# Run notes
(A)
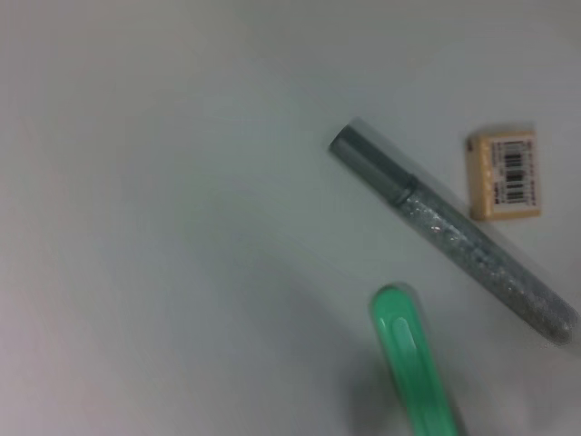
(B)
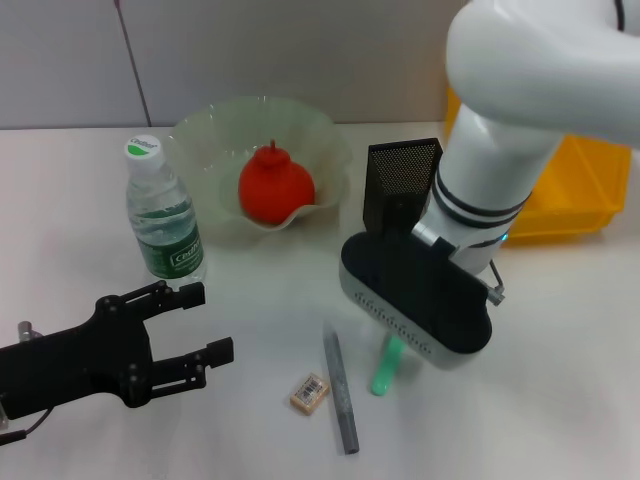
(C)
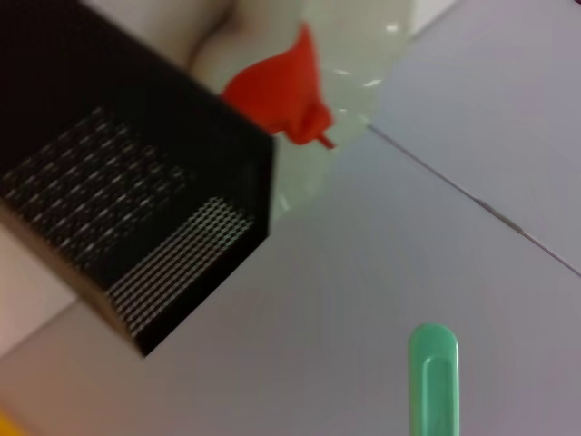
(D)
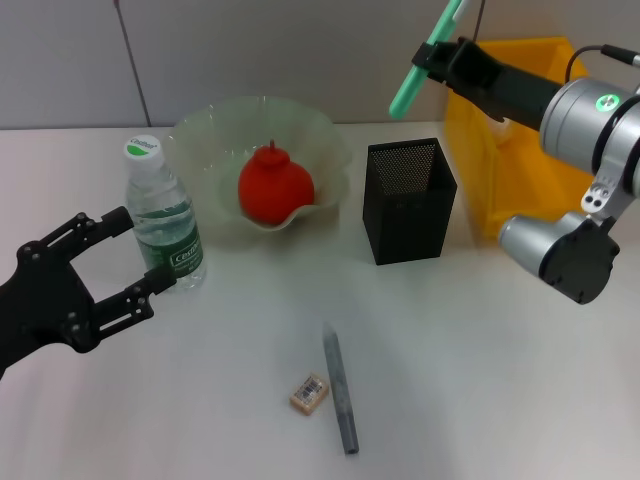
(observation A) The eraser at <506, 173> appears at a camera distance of 0.199 metres.
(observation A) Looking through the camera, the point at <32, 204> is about 0.190 metres away.
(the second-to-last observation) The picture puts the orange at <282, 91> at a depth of 0.291 metres.
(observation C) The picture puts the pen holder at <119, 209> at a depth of 0.158 metres.
